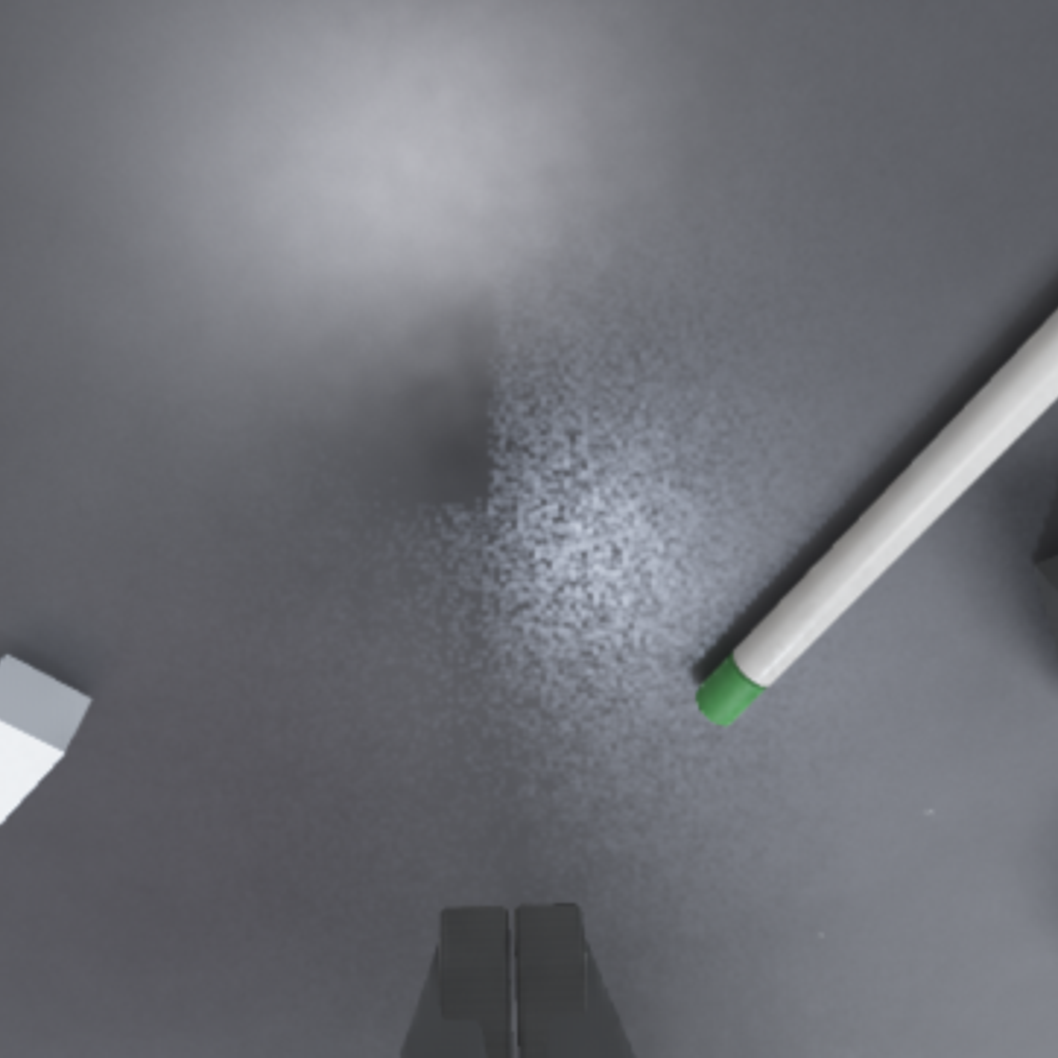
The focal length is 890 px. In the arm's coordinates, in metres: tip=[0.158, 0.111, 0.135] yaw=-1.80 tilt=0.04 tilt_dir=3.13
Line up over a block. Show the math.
Block: pixel (1, 740)
Spot straight below the gripper: (501, 659)
Gap right in the picture ≈ -0.088 m
Gap up in the picture ≈ -0.002 m
Picture right, in the arm's axes = (cos(yaw), sin(yaw)) = (cos(-1.80), sin(-1.80)) = (-0.227, -0.974)
Picture up, in the arm's axes = (-sin(yaw), cos(yaw)) = (0.974, -0.227)
Move = gap right × picture right + gap up × picture up = -0.088 × (-0.227, -0.974) + (-0.002) × (0.974, -0.227) = (0.018, 0.086) m
Target = tip + move = (0.158, 0.111) + (0.018, 0.086) = (0.176, 0.197) m
Distance to move = √(0.018² + 0.086²) = 0.088 m
Already lined up (within 0.02 m)? 0.088 ≥ 0.02, so no
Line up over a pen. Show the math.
Pen: pixel (986, 425)
Spot straight below the gripper: (501, 659)
Gap right in the picture ≈ 0.075 m
Gap up in the picture ≈ 0.049 m
Picture right, in the arm's axes = (cos(yaw), sin(yaw)) = (cos(-1.80), sin(-1.80)) = (-0.227, -0.974)
Picture up, in the arm's axes = (-sin(yaw), cos(yaw)) = (0.974, -0.227)
Move = gap right × picture right + gap up × picture up = 0.075 × (-0.227, -0.974) + 0.049 × (0.974, -0.227) = (0.031, -0.084) m
Target = tip + move = (0.158, 0.111) + (0.031, -0.084) = (0.189, 0.027) m
Distance to move = √(0.031² + (-0.084)²) = 0.090 m
Already lined up (within 0.02 m)? 0.090 ≥ 0.02, so no
